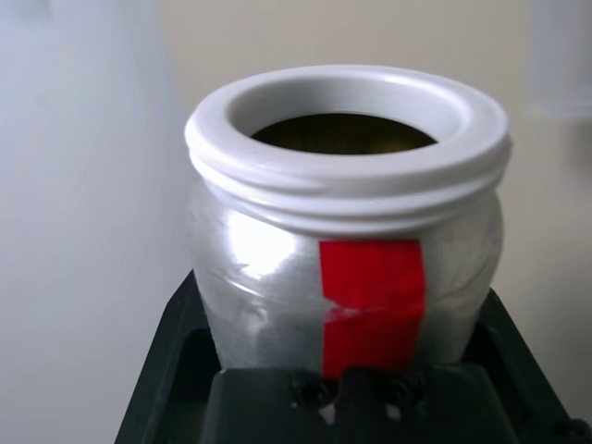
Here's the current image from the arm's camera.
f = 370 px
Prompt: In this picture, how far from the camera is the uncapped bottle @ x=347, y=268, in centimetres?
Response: 5.7 cm

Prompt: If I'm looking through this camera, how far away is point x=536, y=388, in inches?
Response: 2.7 in

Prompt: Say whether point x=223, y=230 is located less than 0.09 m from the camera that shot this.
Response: Yes

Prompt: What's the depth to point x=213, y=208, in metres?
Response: 0.068 m

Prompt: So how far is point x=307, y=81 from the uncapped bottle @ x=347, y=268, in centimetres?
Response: 5.6 cm

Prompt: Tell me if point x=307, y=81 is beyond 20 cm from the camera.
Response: No

